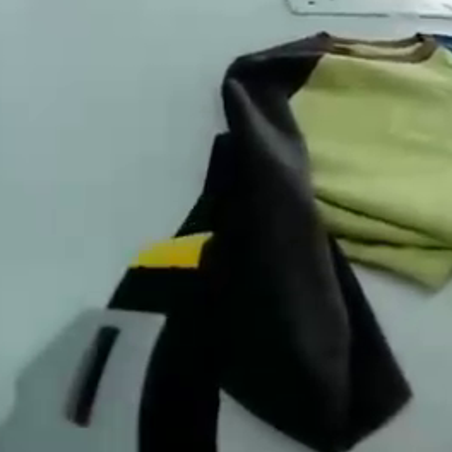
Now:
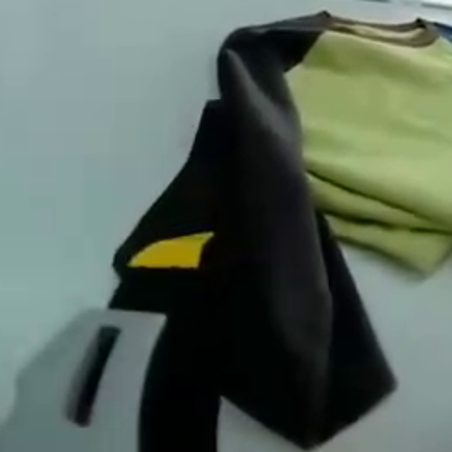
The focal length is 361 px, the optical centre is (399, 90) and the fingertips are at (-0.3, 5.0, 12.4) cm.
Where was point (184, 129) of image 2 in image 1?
[195, 165]
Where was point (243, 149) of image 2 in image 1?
[253, 180]
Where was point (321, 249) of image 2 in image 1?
[334, 270]
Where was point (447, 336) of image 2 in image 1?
out of view
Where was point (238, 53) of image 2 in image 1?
[242, 83]
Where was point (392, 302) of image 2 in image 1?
[404, 317]
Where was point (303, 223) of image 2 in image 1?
[316, 247]
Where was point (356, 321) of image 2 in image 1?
[372, 337]
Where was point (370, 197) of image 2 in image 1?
[378, 219]
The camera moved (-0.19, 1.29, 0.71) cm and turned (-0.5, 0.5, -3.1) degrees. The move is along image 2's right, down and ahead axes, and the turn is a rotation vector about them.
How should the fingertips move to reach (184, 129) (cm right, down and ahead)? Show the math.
Match in image 1: (195, 165)
Lens distortion: too large to triangulate
Estimated depth ≈ 19.4 cm
Right of the camera ≈ -13.3 cm
Down from the camera ≈ 2.4 cm
From the fingertips = (right, down, depth) − fingertips = (-13.3, 2.4, 19.4) − (-0.3, 5.0, 12.4) = (-13.0, -2.6, 7.0) cm
Between the fingers? no
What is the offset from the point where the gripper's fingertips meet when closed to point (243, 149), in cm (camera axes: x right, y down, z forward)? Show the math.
Match in image 1: (253, 180)
Lens distortion: too large to triangulate
Estimated depth ≈ 16.9 cm
Right of the camera ≈ -7.8 cm
Down from the camera ≈ 3.0 cm
From the fingertips = (right, down, depth) − fingertips = (-7.8, 3.0, 16.9) − (-0.3, 5.0, 12.4) = (-7.5, -2.0, 4.5) cm
Between the fingers? no
